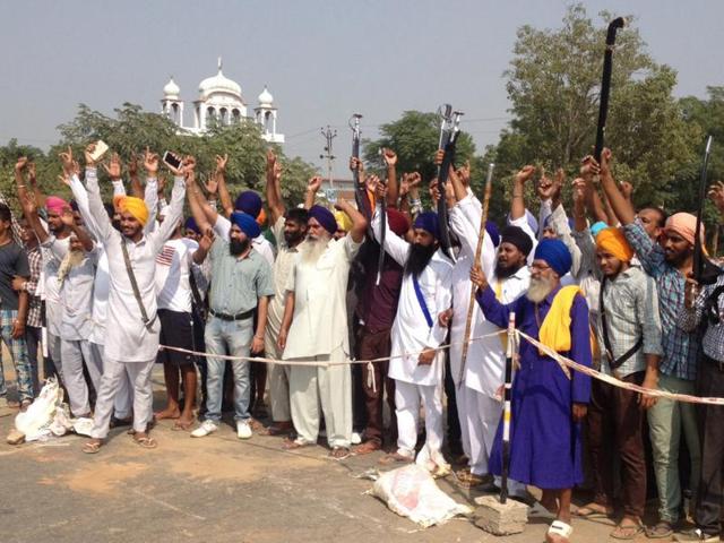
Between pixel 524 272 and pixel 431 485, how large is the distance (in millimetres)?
1645

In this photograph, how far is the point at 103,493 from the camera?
5641 millimetres

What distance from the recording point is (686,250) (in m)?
4.96

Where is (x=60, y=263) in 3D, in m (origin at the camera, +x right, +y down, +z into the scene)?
(-2.84, -0.08, 7.41)

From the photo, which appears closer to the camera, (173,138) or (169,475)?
(169,475)

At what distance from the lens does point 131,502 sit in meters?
5.44

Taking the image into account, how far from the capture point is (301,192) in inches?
1361

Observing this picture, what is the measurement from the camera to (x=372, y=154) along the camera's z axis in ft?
140

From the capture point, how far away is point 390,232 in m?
6.61

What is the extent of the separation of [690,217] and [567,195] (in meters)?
17.7

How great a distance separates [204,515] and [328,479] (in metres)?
1.12

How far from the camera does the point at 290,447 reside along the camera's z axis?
686 cm

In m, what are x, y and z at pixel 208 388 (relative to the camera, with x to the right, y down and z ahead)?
(-1.41, 1.08, 7.24)

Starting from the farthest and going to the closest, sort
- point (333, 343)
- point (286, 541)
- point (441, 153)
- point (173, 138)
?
point (173, 138) > point (333, 343) > point (441, 153) > point (286, 541)

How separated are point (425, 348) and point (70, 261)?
342 cm

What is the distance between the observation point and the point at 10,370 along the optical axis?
10.6 m

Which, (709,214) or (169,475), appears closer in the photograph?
(169,475)

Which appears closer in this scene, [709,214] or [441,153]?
[441,153]

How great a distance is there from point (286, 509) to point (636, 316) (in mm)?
2650

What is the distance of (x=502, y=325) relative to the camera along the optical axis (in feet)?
17.6

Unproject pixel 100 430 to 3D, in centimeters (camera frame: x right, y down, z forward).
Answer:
(-224, 136, 671)

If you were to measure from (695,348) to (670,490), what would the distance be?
933 millimetres

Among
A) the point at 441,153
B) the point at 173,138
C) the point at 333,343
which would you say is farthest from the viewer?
the point at 173,138
